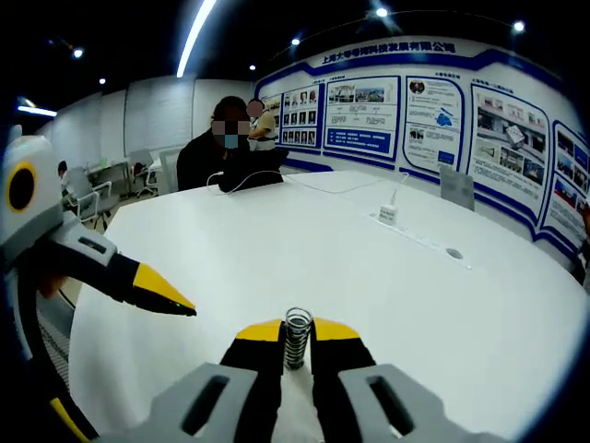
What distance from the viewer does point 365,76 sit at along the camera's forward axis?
178.2 centimetres

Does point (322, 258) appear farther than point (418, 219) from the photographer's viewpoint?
No

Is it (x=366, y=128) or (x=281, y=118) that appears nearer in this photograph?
(x=366, y=128)

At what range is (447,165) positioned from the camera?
1.443 meters

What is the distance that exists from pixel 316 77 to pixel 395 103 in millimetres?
1461

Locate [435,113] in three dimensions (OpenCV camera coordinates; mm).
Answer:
(1393, -1169, 1337)

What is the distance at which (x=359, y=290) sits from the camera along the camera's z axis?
21.5 centimetres

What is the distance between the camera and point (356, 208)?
0.483 meters

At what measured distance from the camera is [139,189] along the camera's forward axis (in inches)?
112.77

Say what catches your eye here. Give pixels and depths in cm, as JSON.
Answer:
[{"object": "spring", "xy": [296, 338], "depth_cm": 10.6}]

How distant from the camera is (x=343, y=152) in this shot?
98.78 inches

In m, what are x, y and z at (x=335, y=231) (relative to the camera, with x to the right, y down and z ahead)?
(0.068, 0.006, 0.355)

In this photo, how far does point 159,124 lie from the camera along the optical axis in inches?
115.02

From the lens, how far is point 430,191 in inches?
66.87

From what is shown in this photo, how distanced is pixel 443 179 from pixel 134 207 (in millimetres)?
1536

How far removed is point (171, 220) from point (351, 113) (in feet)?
8.351

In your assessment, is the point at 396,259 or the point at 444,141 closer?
the point at 396,259

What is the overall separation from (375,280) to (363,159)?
2375mm
